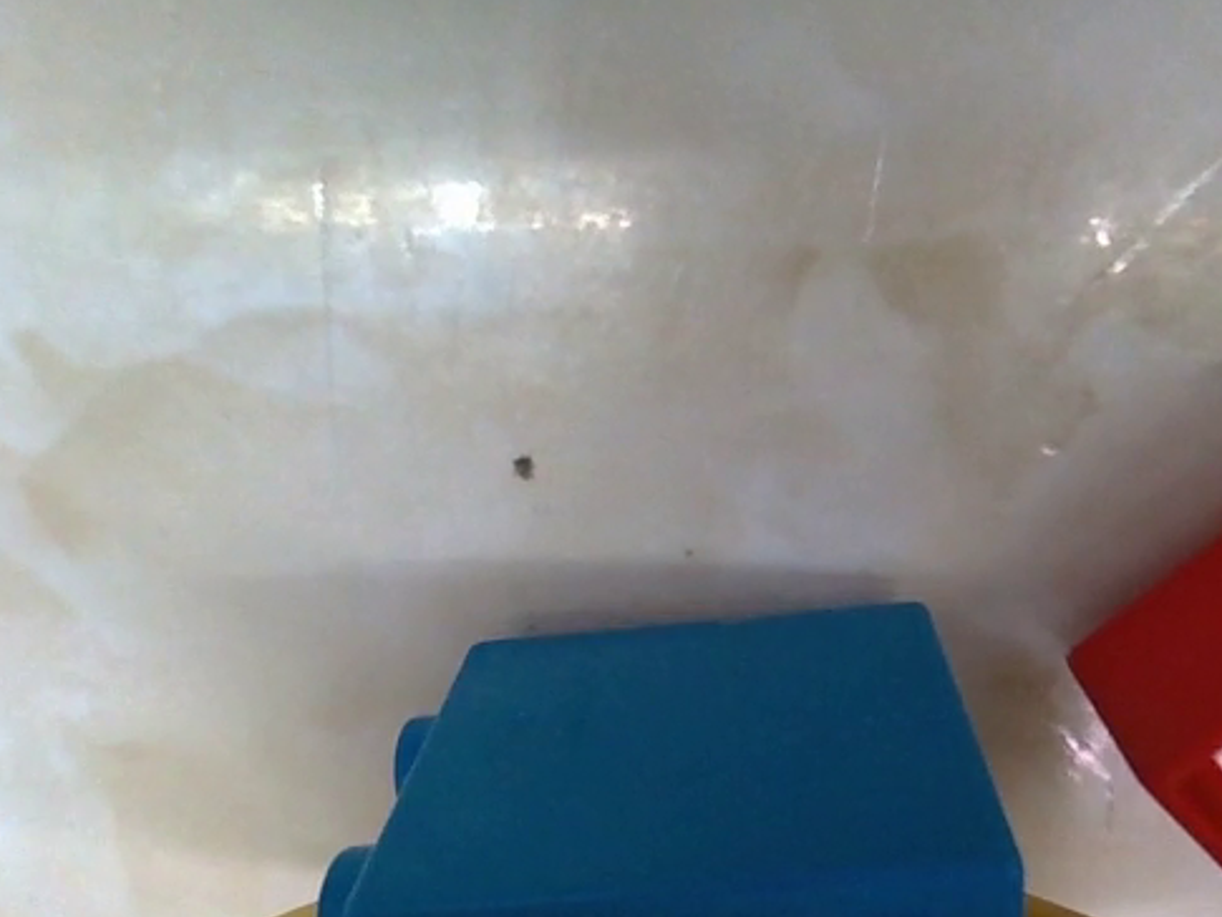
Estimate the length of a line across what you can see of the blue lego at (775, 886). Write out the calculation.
True size ~ 4.5 cm
Opposite edges: (323, 886), (1021, 886)
Apparent size = 1021 - 323 = 698 px
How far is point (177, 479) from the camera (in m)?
0.085
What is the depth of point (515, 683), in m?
0.080
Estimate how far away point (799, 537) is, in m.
0.084
